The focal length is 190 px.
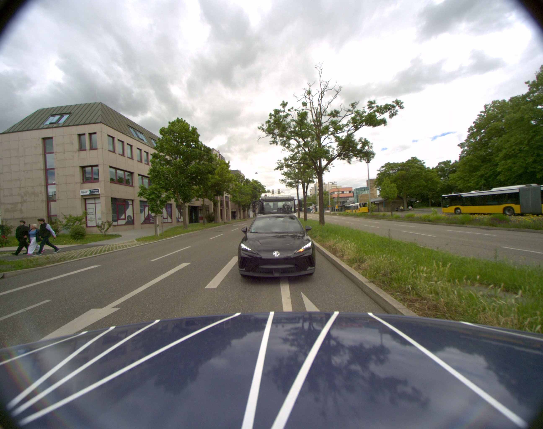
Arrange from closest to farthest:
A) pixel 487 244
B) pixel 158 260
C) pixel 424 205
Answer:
1. pixel 158 260
2. pixel 487 244
3. pixel 424 205

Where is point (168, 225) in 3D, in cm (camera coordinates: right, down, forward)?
(-1598, 128, 2938)

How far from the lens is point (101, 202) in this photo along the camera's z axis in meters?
19.1

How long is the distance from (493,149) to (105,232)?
48709 millimetres

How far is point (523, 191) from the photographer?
18483mm

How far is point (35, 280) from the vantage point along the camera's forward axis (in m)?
5.42

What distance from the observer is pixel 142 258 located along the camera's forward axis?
7.79 metres

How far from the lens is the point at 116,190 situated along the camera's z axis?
20500 mm

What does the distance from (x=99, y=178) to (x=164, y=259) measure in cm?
2434

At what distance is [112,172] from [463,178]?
47124mm

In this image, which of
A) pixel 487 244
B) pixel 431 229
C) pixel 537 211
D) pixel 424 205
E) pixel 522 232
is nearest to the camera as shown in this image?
pixel 487 244

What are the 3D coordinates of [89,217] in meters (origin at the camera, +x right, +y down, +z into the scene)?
(-18.91, 0.09, 19.73)

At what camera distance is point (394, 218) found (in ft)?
82.7

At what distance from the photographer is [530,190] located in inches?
704

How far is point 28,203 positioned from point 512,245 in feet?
123

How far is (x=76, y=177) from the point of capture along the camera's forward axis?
19377 mm

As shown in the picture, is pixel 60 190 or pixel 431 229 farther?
pixel 60 190

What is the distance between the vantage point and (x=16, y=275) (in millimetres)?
5621

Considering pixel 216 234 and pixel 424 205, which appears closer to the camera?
pixel 216 234

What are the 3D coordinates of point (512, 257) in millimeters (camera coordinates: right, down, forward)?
(7540, 1292, 5984)

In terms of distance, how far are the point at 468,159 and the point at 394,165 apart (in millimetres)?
18901

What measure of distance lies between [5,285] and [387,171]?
5551 cm
